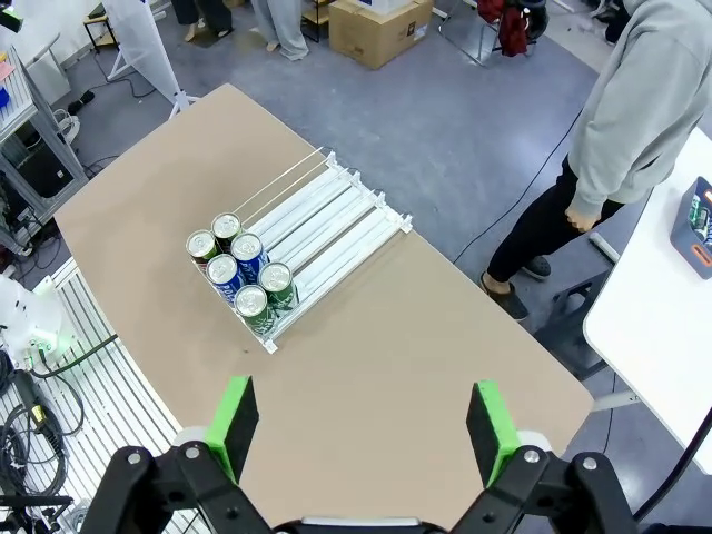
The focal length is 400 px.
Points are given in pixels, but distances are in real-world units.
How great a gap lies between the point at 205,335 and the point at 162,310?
0.356 feet

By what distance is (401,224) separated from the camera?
81.2cm

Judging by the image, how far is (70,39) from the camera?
2.18 m

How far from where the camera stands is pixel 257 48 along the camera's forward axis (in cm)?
230.3

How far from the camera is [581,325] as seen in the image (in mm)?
1363

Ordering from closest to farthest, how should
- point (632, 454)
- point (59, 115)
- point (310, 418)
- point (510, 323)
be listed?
point (310, 418)
point (510, 323)
point (632, 454)
point (59, 115)

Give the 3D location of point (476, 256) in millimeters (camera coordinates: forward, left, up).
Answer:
(1786, -559, 96)

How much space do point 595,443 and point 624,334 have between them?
1075 millimetres

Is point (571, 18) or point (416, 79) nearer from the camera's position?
point (416, 79)

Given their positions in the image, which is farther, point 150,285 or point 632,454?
point 632,454

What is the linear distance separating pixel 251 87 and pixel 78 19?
179.3 centimetres

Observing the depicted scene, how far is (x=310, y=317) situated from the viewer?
740 millimetres

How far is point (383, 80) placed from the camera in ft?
7.24

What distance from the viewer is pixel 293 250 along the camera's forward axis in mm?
784

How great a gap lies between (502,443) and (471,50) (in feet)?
9.58

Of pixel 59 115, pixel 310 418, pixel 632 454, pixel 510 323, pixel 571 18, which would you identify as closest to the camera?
pixel 310 418

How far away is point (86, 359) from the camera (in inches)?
32.00

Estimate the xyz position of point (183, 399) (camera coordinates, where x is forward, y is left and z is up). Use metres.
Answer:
(0.671, 0.318, -0.227)

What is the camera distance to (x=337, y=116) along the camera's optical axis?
2.07 metres

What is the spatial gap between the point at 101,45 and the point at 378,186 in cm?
259.3

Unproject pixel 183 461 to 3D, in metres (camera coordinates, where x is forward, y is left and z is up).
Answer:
(0.093, 0.046, -0.049)

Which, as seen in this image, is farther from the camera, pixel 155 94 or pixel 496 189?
pixel 155 94

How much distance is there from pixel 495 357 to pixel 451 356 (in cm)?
9.0
